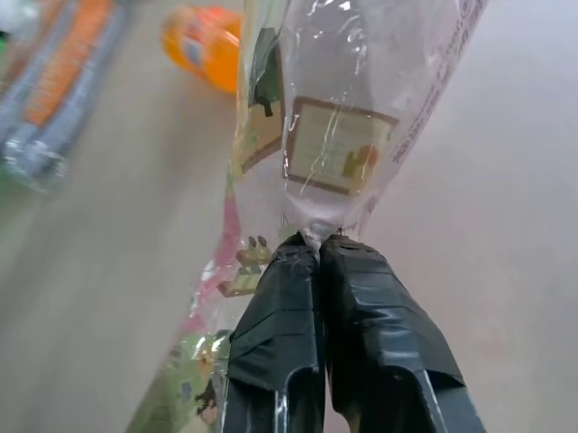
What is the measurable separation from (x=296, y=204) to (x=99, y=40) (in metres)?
0.491

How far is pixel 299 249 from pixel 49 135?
1.414 ft

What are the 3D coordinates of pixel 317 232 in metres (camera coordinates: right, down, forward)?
(0.007, 0.004, 0.095)

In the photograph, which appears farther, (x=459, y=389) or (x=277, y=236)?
(x=277, y=236)

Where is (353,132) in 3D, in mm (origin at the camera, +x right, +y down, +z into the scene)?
(15, -20, 90)

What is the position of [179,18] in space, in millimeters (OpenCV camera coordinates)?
(-90, -162, 310)

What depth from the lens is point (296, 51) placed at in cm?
8.7

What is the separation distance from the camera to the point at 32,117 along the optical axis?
407 millimetres

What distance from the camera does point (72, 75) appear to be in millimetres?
439

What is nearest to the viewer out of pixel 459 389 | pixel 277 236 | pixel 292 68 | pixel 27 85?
pixel 459 389

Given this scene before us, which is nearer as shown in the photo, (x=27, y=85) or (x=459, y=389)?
(x=459, y=389)

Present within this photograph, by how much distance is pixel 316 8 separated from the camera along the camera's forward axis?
0.084 meters

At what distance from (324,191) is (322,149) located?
10mm

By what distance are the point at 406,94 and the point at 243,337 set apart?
2.58 inches

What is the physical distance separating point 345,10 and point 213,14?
25.0 cm

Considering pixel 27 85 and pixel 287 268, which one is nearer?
pixel 287 268

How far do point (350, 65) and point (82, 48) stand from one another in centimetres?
48.4

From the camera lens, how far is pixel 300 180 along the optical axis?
9.5cm

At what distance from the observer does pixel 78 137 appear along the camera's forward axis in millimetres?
432

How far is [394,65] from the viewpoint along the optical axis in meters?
0.087

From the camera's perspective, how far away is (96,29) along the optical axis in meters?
0.468

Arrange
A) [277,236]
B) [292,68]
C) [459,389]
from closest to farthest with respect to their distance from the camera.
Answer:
[459,389] < [292,68] < [277,236]

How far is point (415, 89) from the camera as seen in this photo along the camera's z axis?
0.090 metres
